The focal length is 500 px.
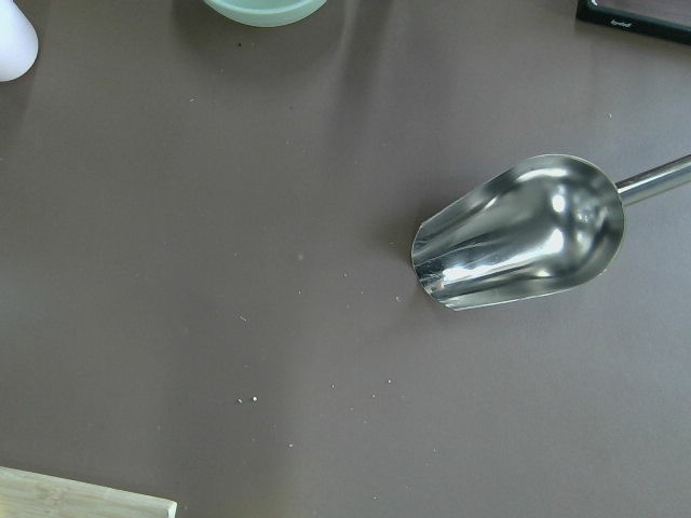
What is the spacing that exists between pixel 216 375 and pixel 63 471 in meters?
0.132

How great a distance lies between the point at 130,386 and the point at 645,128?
450 mm

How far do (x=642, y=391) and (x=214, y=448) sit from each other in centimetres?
33.1

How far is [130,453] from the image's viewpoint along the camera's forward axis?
370 mm

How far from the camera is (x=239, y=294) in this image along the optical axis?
1.251 ft

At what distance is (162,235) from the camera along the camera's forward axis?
38.3 centimetres

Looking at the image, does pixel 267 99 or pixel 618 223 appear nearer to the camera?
pixel 618 223

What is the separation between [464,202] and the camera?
0.367m

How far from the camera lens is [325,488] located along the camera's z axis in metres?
0.373

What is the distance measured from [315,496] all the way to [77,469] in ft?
0.583

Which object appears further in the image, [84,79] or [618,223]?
[84,79]

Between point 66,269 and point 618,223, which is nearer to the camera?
point 618,223

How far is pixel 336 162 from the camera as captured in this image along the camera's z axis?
39.1 cm

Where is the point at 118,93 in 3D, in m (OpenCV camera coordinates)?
(-0.179, -0.128, 0.390)

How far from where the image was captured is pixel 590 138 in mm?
399

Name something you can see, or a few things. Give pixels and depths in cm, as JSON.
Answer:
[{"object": "metal scoop", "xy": [517, 231], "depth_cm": 36.3}]

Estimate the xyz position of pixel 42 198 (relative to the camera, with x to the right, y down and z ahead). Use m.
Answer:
(-0.233, -0.046, 0.382)

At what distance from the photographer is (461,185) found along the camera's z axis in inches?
15.45
